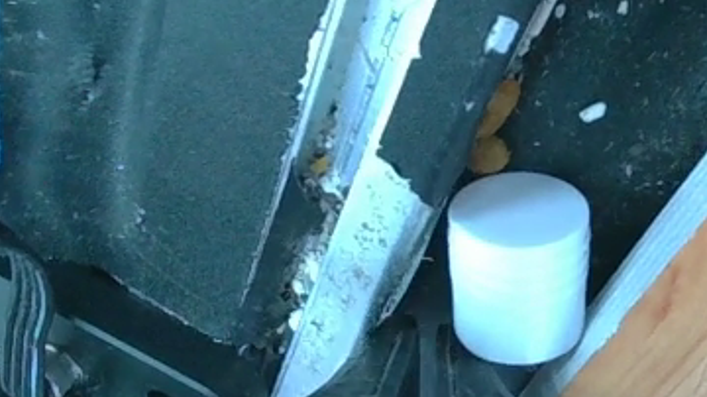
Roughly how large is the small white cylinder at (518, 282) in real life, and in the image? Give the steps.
Actual span ≈ 2.6 cm
Edges: (518, 173), (518, 364)
Span in pixels = 364 - 173 = 191 px
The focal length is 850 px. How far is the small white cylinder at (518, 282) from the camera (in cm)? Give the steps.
Depth = focal length * actual span / span in pixels = 850 * 2.6 / 191 = 11.6 cm
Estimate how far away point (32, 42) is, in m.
0.109
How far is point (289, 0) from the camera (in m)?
0.095
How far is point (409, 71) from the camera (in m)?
0.096
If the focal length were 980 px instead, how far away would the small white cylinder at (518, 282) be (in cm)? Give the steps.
Depth = focal length * actual span / span in pixels = 980 * 2.6 / 191 = 13.3 cm
